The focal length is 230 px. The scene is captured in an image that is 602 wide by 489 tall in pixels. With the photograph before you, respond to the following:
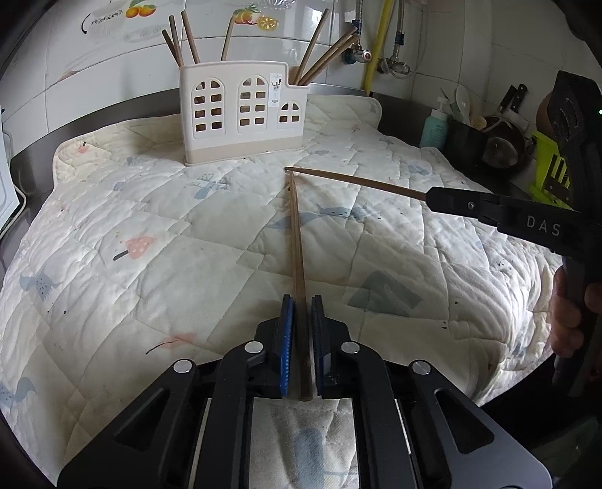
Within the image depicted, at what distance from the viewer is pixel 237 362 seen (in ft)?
0.22

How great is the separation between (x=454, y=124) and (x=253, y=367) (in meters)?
0.63

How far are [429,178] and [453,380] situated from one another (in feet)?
1.01

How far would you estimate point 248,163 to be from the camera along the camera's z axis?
286mm

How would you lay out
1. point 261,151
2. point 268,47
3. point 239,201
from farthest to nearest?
1. point 268,47
2. point 261,151
3. point 239,201

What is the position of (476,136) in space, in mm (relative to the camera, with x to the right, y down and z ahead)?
(410, -254, 394)

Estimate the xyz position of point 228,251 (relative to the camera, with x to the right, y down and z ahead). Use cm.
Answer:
(-5.4, 0.6, 15.9)

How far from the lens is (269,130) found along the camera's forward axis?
309 mm

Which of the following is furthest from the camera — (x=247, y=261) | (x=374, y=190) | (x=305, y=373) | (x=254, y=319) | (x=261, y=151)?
(x=261, y=151)

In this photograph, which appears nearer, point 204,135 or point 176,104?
point 204,135

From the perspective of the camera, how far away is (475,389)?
86 mm

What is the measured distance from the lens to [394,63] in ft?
1.44

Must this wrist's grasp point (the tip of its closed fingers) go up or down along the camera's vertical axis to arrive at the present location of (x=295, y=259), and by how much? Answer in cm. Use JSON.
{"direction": "up", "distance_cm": 2.4}

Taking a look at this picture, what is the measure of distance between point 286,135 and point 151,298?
30.0 centimetres

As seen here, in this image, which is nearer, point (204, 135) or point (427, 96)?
point (204, 135)

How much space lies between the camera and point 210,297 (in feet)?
0.42

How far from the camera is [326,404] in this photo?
0.285 feet

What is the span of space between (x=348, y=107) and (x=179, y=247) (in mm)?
515

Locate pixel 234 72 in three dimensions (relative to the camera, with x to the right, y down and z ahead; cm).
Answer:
(-8.8, -21.9, 22.7)

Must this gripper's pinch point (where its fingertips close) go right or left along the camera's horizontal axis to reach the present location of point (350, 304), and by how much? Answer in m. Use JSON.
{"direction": "right", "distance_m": 0.028}

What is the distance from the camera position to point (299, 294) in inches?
5.35

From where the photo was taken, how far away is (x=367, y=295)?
0.458 feet

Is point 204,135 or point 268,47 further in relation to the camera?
point 268,47

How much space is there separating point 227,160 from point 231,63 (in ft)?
0.45

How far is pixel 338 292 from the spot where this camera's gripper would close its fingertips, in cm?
2.5

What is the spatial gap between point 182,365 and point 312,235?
138mm

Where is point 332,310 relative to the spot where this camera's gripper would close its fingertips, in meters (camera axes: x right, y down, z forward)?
(0.017, 0.004, -0.001)
